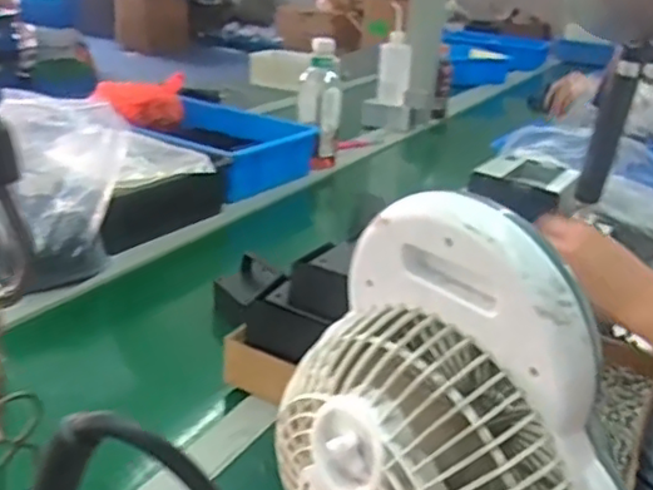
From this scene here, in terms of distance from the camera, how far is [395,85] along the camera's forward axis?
1840 millimetres

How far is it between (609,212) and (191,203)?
0.614 meters

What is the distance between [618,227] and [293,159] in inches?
23.63

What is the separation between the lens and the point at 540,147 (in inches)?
46.32

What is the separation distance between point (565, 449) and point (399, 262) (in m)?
0.143

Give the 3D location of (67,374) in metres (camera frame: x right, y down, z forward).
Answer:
(-0.336, 0.167, 0.941)

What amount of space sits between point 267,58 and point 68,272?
1.688 meters

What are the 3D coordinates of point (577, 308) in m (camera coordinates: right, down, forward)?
(0.131, 0.033, 0.380)

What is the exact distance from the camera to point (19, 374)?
89.0 cm

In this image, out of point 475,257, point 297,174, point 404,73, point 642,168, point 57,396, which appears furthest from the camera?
point 404,73

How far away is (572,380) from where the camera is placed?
0.386 meters

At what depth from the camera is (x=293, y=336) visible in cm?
82.8

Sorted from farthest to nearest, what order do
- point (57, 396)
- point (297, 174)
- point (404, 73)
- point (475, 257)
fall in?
point (404, 73) > point (297, 174) > point (57, 396) > point (475, 257)

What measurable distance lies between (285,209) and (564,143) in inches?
20.85

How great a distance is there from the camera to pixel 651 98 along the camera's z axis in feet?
4.902

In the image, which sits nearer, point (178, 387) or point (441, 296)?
point (441, 296)

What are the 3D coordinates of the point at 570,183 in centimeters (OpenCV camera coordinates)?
(31.6, -7.9, 94.6)

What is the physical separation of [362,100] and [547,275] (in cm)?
152.7

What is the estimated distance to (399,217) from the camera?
1.436 feet

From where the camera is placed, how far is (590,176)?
3.039 ft

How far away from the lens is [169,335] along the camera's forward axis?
1236mm

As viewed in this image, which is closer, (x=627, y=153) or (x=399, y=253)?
(x=399, y=253)

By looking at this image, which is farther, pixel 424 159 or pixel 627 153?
pixel 424 159
